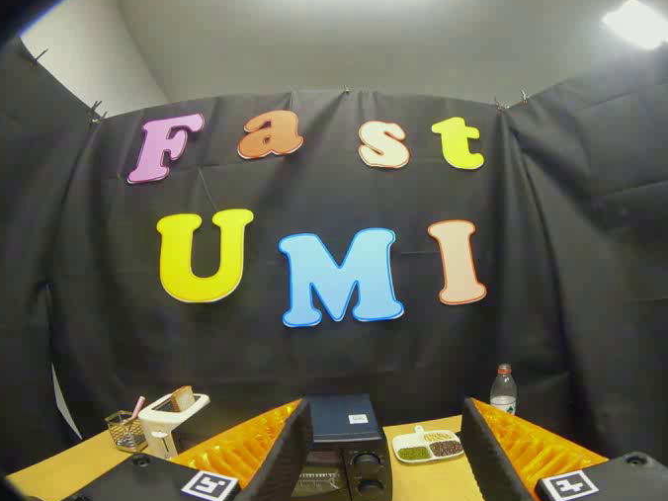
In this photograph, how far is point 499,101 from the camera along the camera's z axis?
1.25 meters

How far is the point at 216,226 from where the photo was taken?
0.94 meters

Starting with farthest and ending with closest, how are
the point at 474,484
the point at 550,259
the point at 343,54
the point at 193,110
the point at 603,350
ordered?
1. the point at 343,54
2. the point at 193,110
3. the point at 550,259
4. the point at 603,350
5. the point at 474,484

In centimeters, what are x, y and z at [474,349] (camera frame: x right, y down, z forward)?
(43.2, 35.5, 87.9)

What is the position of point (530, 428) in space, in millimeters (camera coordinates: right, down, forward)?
(71, 78, 85)

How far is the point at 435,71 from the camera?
134.5 centimetres

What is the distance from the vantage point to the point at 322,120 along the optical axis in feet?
3.58

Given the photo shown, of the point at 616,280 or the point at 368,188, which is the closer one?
the point at 616,280

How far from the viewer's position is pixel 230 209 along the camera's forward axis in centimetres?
96.1

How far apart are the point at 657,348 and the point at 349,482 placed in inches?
30.31

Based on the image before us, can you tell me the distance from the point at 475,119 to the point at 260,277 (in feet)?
3.56

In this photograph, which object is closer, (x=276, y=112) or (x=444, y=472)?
(x=444, y=472)

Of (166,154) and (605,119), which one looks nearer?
(605,119)

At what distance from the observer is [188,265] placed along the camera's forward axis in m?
0.90

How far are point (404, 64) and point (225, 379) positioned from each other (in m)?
1.76

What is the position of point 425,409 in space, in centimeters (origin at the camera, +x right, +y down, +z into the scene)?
(25.7, 55.1, 81.9)

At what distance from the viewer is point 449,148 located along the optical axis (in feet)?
3.54

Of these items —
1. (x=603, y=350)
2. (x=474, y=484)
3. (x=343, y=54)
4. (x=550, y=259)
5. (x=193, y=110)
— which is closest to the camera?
(x=474, y=484)

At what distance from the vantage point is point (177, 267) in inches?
35.07

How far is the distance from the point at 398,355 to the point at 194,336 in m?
0.61

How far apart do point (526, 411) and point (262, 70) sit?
2.11 metres

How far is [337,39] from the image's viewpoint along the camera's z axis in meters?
1.40

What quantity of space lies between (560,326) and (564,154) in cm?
66.4
